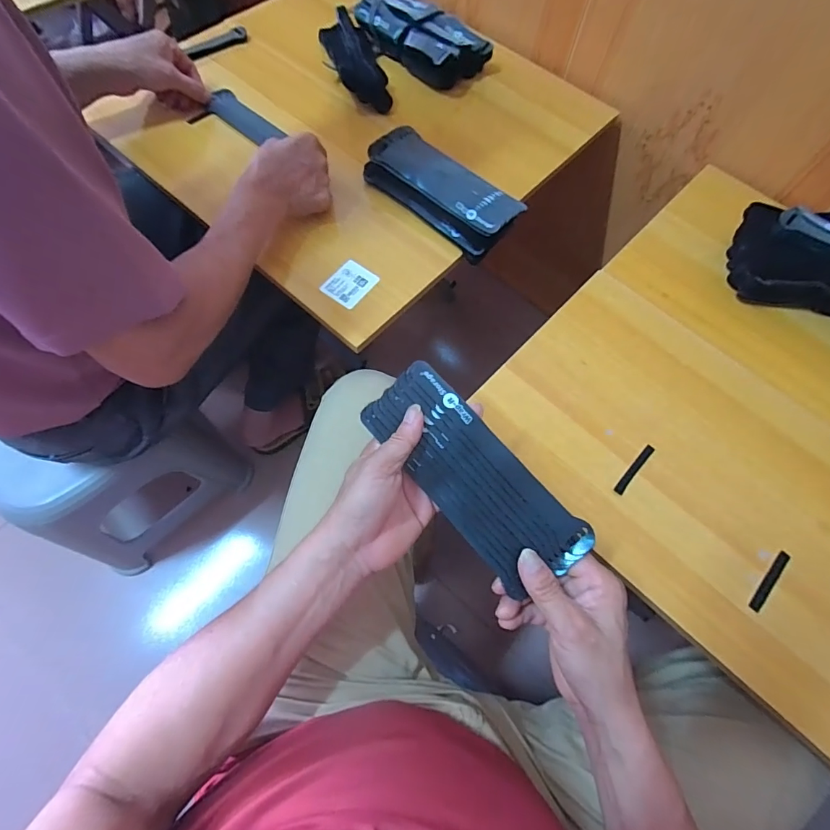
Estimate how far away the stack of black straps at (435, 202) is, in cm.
56.4
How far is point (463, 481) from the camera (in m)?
0.341
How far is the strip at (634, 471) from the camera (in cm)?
44.9
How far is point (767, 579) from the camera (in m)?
0.412
